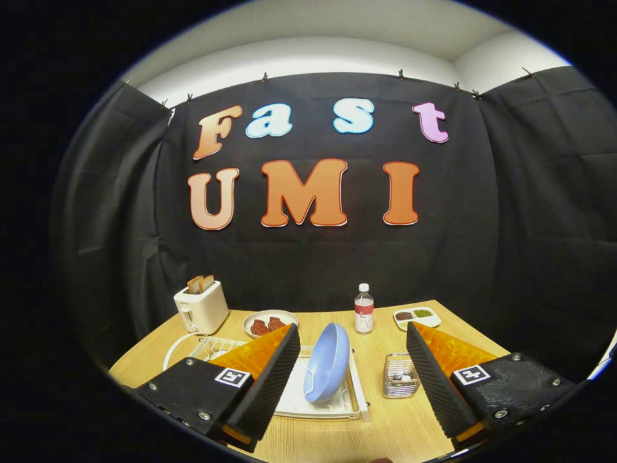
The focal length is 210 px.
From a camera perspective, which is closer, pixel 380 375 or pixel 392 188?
pixel 380 375

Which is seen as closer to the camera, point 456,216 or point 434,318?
point 434,318

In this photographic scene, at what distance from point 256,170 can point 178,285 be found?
73.7 centimetres

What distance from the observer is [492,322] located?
0.63 metres

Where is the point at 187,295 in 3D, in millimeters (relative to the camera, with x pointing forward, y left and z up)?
(576, 410, -226)

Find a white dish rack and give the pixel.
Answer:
[320, 401]

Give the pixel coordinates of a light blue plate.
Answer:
(327, 362)

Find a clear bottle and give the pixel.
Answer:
(364,310)

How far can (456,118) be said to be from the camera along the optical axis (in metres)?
0.72

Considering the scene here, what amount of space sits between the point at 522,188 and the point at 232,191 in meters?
1.29

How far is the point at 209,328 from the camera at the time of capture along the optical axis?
568mm

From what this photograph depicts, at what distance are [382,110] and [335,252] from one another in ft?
2.55

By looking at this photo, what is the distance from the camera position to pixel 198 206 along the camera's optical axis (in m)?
0.90

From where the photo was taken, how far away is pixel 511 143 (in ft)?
1.76

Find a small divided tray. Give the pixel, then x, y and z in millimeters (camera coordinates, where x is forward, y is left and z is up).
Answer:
[416,316], at (582, -351, -331)

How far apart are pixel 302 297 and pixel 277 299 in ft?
0.37

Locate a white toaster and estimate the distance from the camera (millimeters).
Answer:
(201, 305), 560 millimeters

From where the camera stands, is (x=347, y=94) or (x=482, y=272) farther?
(x=347, y=94)

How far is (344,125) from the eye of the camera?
80.0cm

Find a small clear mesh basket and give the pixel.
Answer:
[400, 375]

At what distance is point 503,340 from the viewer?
533mm

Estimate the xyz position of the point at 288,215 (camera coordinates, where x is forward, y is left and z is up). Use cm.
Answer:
(85.7, 8.2, 7.4)

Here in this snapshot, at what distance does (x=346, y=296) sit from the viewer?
0.84 metres
